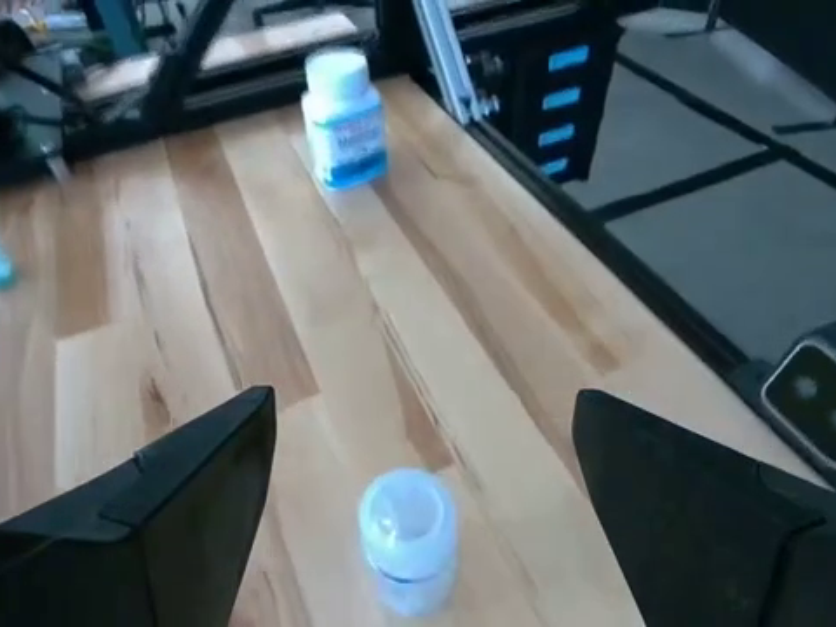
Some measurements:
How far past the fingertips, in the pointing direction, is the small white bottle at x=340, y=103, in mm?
289 millimeters

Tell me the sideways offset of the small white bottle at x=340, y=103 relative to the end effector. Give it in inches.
1.6 inches to the left

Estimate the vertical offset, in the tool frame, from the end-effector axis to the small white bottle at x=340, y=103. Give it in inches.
2.4 inches up

